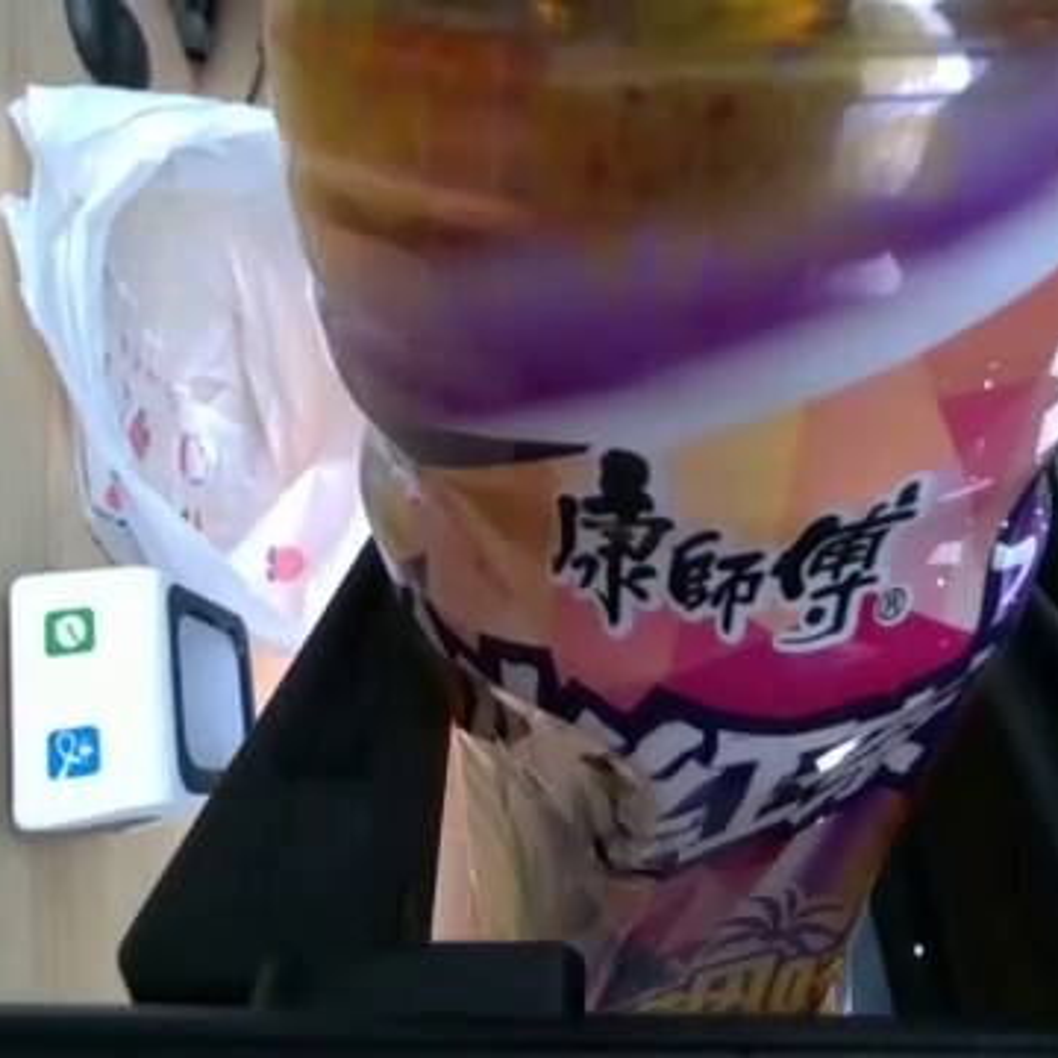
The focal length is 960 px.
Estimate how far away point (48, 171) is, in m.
0.43
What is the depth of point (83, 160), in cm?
44.3
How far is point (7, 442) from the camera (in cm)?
39.9
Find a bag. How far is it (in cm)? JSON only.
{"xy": [168, 283], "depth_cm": 63.4}
